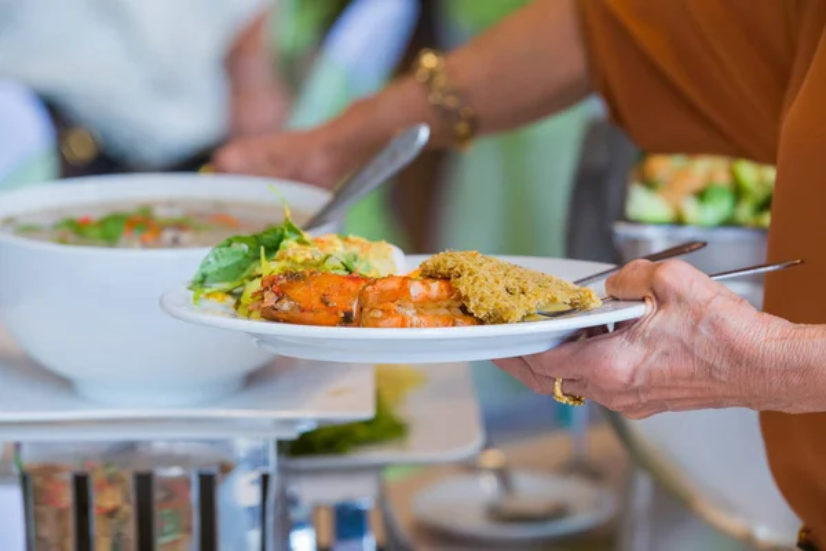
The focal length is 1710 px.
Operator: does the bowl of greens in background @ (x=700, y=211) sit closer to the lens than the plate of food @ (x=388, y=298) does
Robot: no
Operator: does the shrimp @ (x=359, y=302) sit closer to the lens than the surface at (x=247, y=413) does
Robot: yes
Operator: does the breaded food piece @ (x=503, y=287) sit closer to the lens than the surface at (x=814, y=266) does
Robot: yes
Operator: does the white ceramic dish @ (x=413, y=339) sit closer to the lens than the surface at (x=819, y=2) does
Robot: yes
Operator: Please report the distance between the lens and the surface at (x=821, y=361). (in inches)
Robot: Somewhere near 38.3 in.
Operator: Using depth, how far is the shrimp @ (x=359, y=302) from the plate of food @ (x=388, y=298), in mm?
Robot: 21 mm or so.
